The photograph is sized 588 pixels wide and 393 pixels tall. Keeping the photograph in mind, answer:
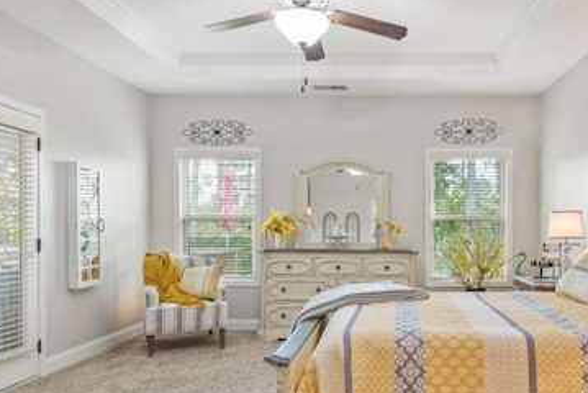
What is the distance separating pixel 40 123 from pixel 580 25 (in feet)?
13.7

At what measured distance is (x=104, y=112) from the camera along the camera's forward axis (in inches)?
204

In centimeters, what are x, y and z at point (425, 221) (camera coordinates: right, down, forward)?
(149, 29, 539)

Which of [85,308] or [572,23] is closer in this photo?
[572,23]

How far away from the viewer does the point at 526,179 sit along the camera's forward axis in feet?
17.1

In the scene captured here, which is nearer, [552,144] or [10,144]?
[10,144]

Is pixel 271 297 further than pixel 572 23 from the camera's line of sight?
Yes

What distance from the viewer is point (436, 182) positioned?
5412 mm

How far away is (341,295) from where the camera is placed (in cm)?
282

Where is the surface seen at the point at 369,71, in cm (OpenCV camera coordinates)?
(77, -122, 490)

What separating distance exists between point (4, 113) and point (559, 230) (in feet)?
13.9

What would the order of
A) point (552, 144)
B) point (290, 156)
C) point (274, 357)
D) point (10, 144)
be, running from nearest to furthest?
point (274, 357)
point (10, 144)
point (552, 144)
point (290, 156)

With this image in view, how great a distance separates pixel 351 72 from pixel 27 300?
3.37 m

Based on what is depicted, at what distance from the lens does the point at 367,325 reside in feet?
7.11

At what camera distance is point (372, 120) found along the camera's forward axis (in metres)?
5.54

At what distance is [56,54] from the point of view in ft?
14.9

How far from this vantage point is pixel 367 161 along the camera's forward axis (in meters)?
5.53

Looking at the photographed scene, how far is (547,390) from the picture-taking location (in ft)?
5.81

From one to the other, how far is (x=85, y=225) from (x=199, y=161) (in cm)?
157

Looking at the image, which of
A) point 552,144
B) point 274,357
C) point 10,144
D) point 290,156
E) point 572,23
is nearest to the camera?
point 274,357

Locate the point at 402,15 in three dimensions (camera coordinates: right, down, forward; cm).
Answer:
(87, -141, 391)

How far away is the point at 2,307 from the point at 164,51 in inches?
99.4

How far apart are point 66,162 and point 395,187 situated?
314 cm
